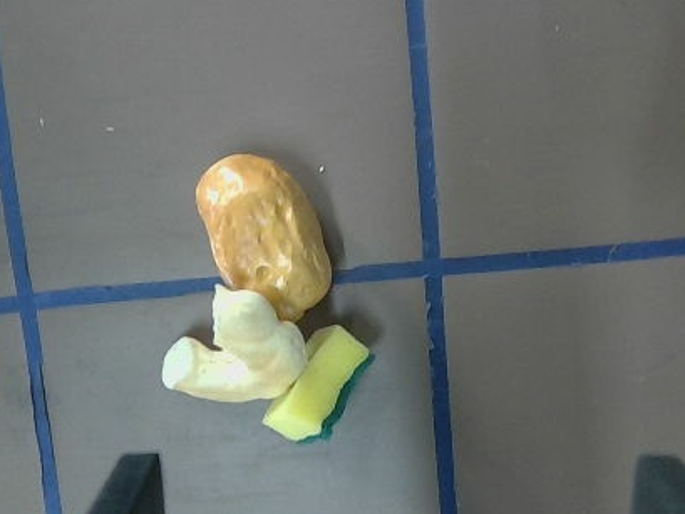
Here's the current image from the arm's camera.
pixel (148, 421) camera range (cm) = 45.7
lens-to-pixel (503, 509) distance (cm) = 44.4
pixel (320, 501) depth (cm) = 45.1
